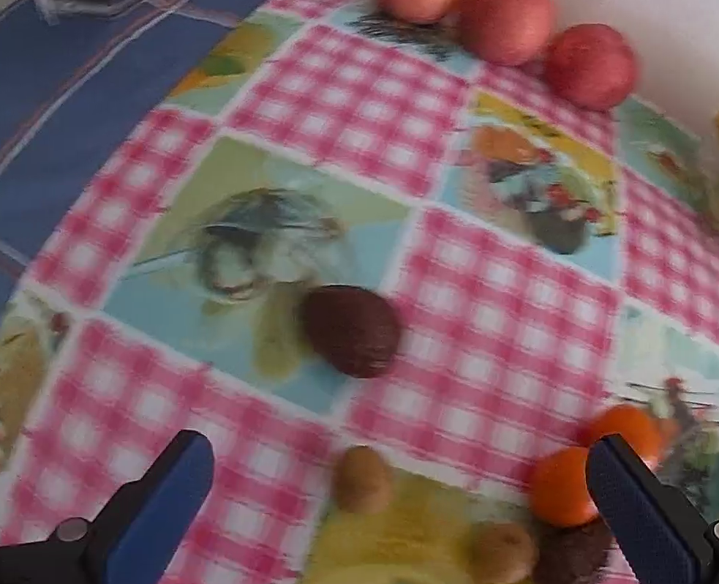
The surface at [176, 416] is how far from the surface at [76, 311]?

7.0cm

Which sits in front relative to the camera, the surface at [81, 497] or the surface at [76, 311]?

the surface at [81, 497]

Distance of the surface at [164, 109] relative to the surface at [98, 409]?

17.2cm

What's the camera depth reading for the surface at [176, 416]?

16.7cm

I'd like to know which is nearer the camera: the surface at [98, 409] or the surface at [164, 109].

the surface at [98, 409]

nearer the camera? the surface at [236, 17] or the surface at [191, 93]

the surface at [191, 93]

